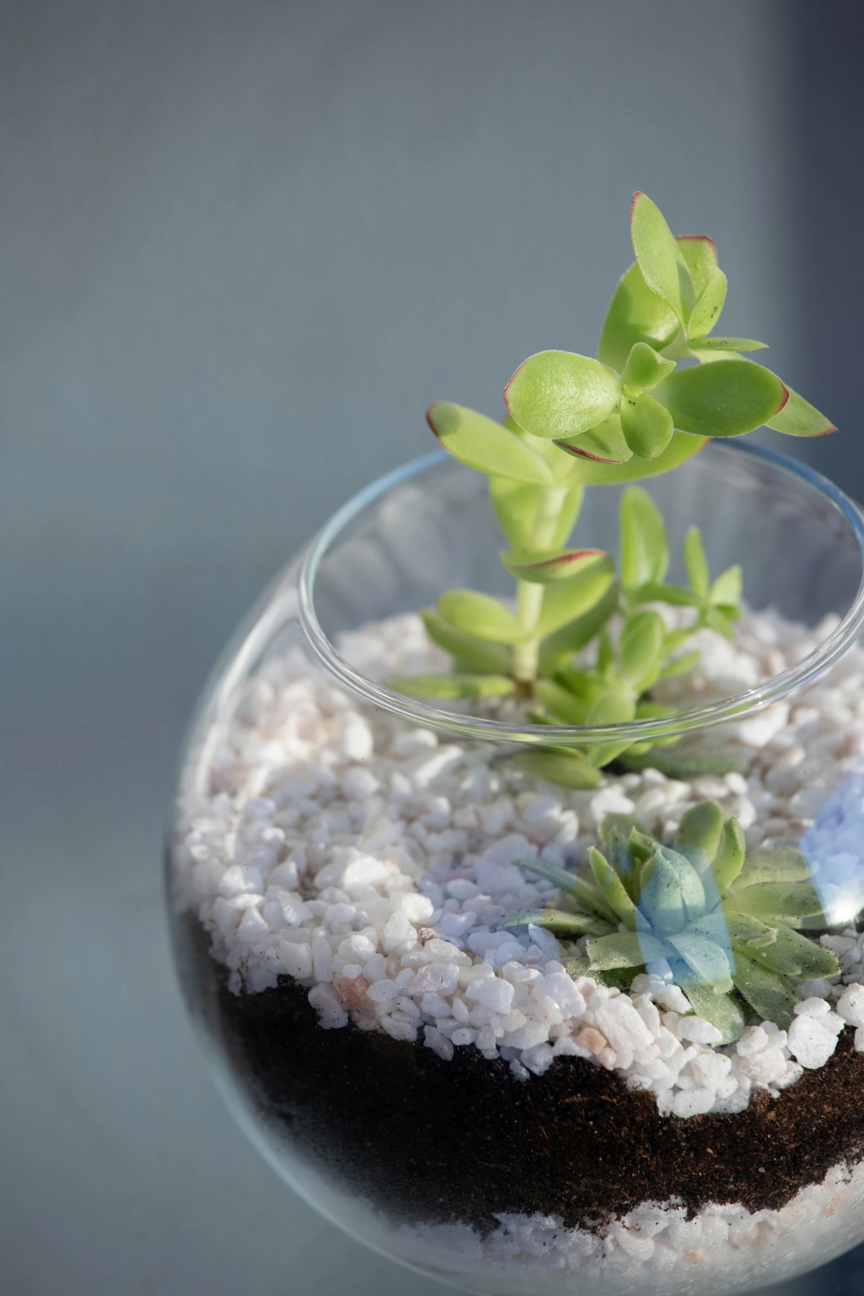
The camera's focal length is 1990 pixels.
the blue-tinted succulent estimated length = 5.2 cm.
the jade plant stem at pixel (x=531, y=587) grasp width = 0.5 cm.
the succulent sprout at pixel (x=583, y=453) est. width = 5.9 cm.
